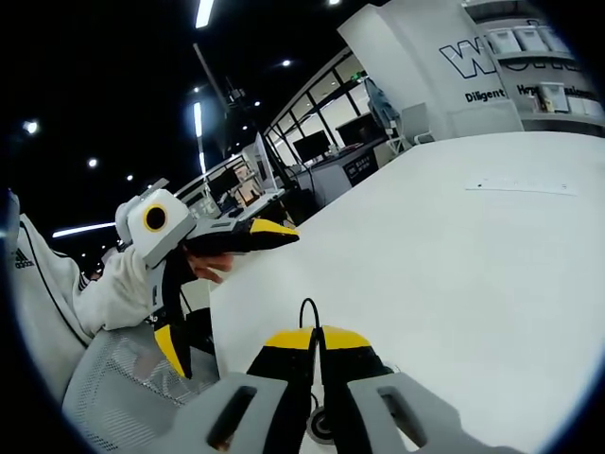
Between the spot at 355,71 and the spot at 234,301, the nearer to the camera turns out to be the spot at 234,301.
The spot at 331,238 appears at a camera distance of 46.1 cm.
Between the spot at 307,278 and the spot at 441,321, the more distant from the lens is the spot at 307,278.
Of the spot at 285,61 and the spot at 416,248, the more remote from the camera is the spot at 285,61.
Straight-line distance, the spot at 416,248 to the spot at 355,71: 369.1 cm.
